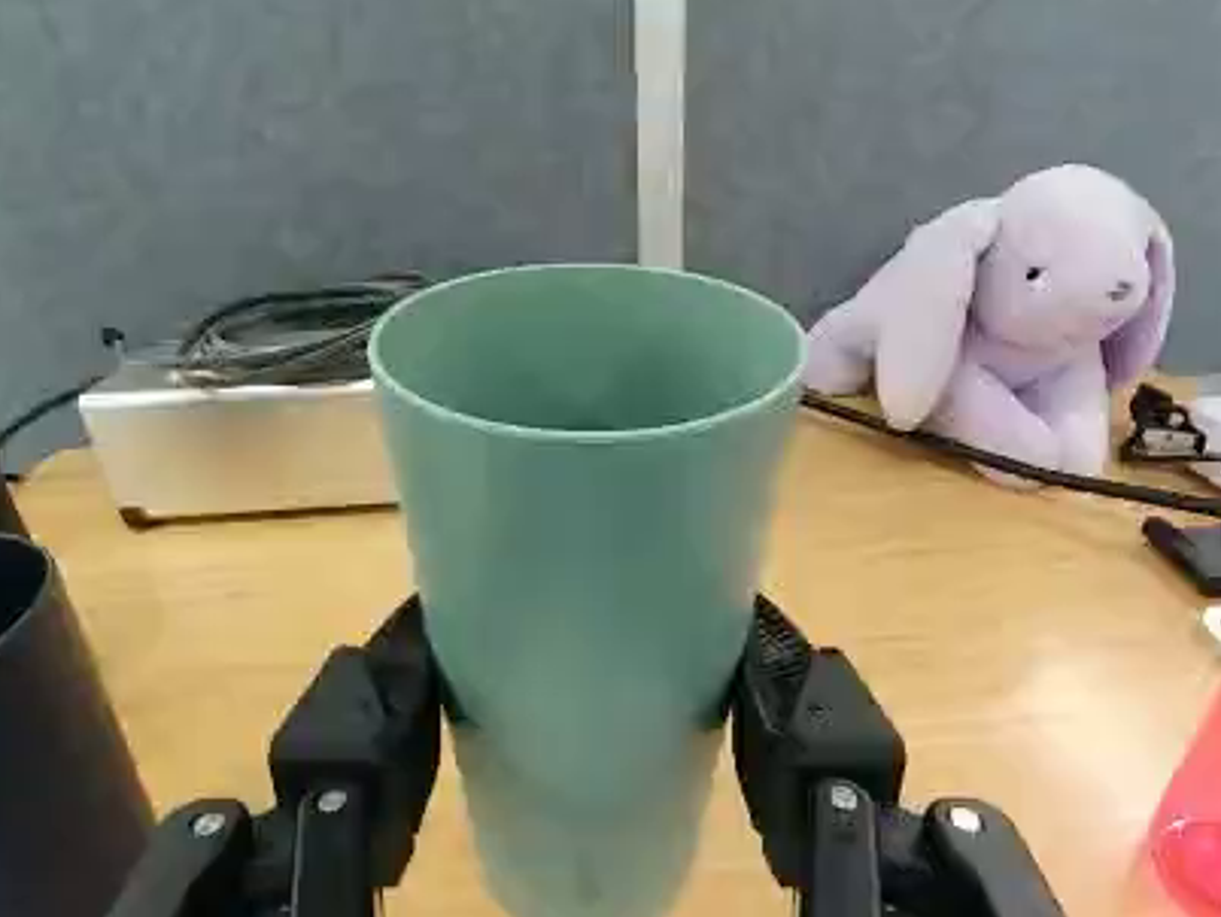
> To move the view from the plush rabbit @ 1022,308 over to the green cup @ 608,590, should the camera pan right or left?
left
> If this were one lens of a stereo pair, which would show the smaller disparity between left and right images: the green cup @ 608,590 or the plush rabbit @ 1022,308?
the plush rabbit
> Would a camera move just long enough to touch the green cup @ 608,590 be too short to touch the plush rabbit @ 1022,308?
yes
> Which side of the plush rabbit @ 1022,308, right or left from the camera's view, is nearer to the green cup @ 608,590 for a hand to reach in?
left
